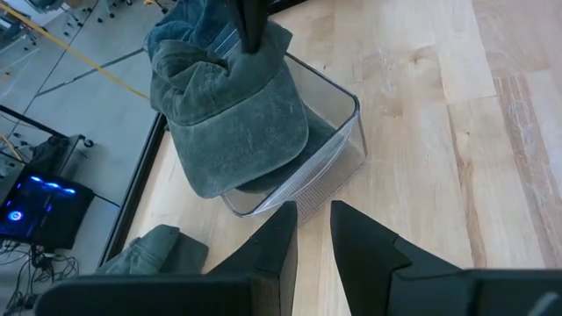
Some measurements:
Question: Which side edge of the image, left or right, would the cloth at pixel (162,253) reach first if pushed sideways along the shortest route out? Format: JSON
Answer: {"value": "left"}

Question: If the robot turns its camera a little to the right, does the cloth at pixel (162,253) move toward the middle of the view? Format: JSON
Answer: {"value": "no"}

